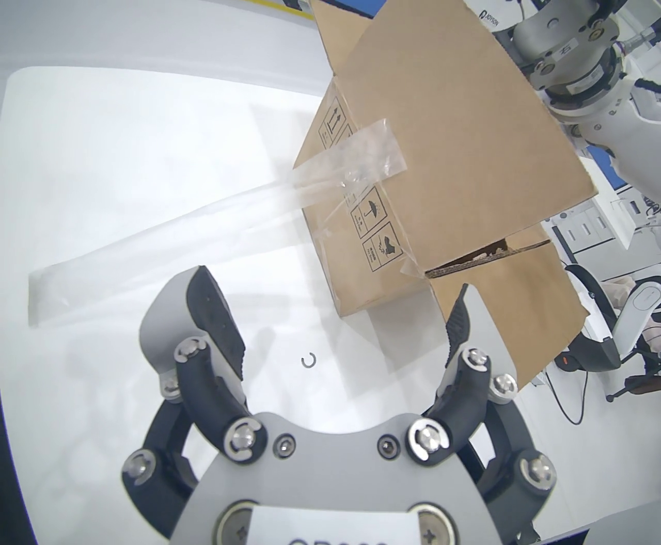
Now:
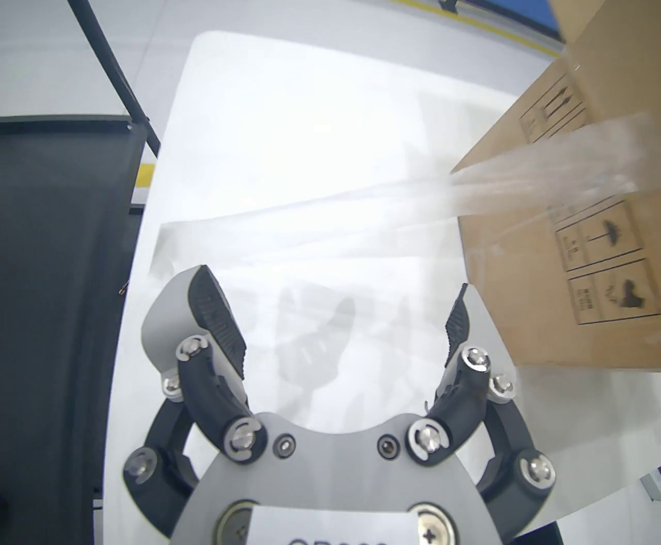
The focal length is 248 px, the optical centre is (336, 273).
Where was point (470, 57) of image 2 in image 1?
[318, 51]
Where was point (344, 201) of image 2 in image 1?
[201, 214]
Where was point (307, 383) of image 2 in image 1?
hidden
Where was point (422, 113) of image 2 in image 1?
[258, 126]
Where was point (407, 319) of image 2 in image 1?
[276, 297]
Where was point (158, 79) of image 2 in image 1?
out of view
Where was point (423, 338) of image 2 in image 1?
[291, 308]
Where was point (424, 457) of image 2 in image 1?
on the gripper
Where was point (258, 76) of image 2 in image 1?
[86, 106]
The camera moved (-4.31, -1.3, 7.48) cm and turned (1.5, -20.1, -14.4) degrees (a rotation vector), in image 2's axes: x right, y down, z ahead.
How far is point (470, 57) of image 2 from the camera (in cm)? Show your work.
In image 1: (318, 51)
Lens distortion: too large to triangulate
Depth ≈ 153.8 cm
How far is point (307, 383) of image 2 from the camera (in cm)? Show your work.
In image 1: hidden, so can't triangulate
Depth ≈ 21.5 cm
